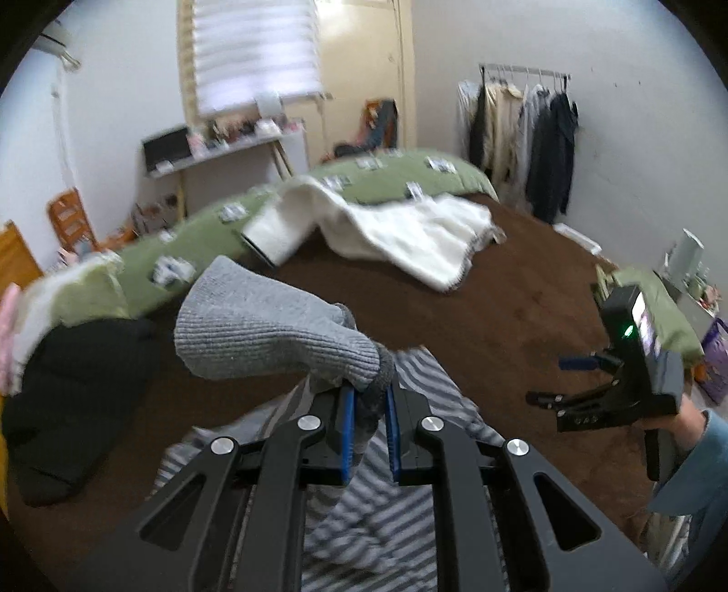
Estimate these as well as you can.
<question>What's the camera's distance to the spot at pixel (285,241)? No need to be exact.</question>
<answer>71 cm</answer>
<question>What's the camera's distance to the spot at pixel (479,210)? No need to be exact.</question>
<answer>86 cm</answer>
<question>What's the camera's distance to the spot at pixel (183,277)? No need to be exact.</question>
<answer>60 cm</answer>
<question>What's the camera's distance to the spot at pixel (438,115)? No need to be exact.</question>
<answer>204 cm</answer>
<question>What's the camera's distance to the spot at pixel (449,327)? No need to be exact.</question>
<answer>52 cm</answer>
